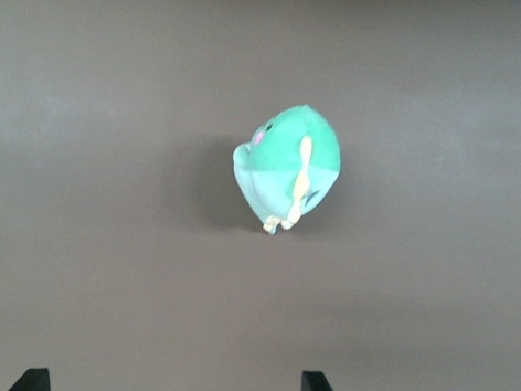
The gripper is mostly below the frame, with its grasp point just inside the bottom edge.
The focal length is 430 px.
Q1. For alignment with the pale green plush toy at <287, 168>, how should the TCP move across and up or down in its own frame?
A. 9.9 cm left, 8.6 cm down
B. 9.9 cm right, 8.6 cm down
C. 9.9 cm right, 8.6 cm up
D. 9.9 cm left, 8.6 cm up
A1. C

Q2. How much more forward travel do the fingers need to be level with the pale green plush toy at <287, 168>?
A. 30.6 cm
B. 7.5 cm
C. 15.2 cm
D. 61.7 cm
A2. A

